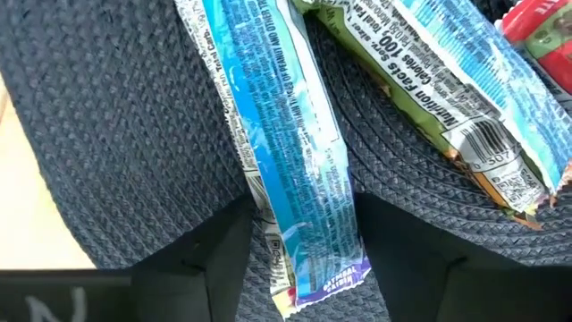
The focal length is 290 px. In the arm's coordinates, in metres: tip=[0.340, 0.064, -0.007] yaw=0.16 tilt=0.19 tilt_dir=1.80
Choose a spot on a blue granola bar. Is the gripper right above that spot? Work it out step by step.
Blue granola bar: pixel (286, 170)
Spot straight below the gripper: (312, 207)
Gap right in the picture ~ -0.010 m
Gap up in the picture ~ 0.020 m
Picture right, in the arm's axes = (cos(yaw), sin(yaw)) = (cos(0.16), sin(0.16)) = (0.987, 0.159)
Picture up, in the arm's axes = (-sin(yaw), cos(yaw)) = (-0.159, 0.987)
Move = gap right * picture right + gap up * picture up = -0.010 * (0.987, 0.159) + 0.020 * (-0.159, 0.987) = (-0.013, 0.018) m
New position = tip + move = (0.340, 0.064) + (-0.013, 0.018) = (0.327, 0.082) m
Distance to move = sqrt((-0.013)**2 + 0.018**2) = 0.022 m
Lined up (within 0.02 m)? 0.022 >= 0.02, so no
